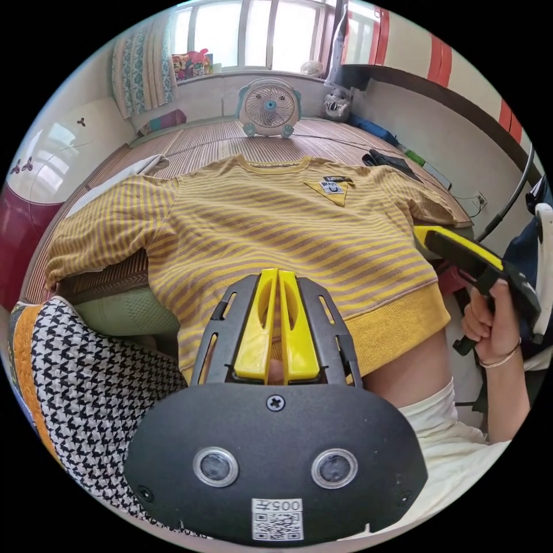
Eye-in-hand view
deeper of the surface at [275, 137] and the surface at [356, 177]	The surface at [275, 137]
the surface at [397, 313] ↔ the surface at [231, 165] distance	0.647m
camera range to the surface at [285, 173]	0.505m
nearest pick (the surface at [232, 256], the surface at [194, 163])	The surface at [232, 256]
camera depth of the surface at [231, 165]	0.486m
